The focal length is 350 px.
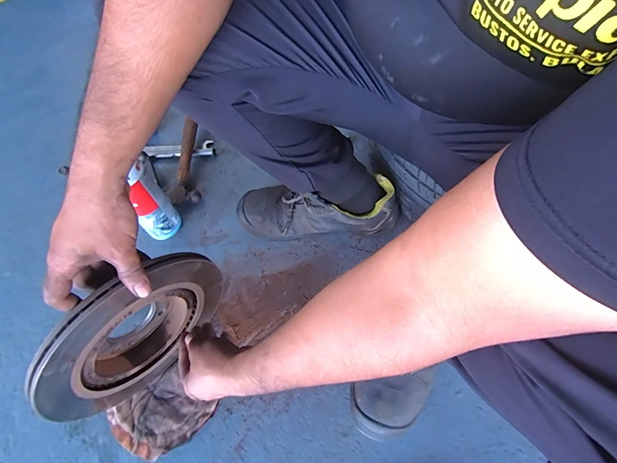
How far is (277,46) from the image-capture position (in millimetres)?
352

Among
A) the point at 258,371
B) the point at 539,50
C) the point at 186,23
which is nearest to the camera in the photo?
the point at 539,50

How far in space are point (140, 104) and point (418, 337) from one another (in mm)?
294

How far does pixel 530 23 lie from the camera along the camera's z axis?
0.15m

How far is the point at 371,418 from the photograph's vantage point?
1.505ft

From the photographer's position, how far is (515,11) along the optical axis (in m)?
0.15

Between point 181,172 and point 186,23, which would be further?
point 181,172

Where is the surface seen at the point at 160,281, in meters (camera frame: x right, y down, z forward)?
(-0.169, 0.057, 0.400)

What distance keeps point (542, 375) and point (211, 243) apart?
56.8 centimetres

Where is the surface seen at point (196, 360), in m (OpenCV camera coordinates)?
(-0.130, 0.150, 0.405)

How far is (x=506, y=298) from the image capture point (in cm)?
16.6

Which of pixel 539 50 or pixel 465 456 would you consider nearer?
pixel 539 50

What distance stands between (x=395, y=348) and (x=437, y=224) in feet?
0.29

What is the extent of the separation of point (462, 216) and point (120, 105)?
28.6cm

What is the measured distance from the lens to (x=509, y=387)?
0.702 ft

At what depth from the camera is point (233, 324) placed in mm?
586

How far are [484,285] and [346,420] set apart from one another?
0.42 metres

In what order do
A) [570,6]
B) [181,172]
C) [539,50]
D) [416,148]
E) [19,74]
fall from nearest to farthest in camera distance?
[570,6], [539,50], [416,148], [181,172], [19,74]

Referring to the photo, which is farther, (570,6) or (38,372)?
(38,372)

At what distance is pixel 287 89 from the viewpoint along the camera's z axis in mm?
373

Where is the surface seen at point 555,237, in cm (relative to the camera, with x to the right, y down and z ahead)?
(9.8, 0.2, 13.8)

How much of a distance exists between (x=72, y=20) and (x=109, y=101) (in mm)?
1104

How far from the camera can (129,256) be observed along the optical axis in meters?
0.34
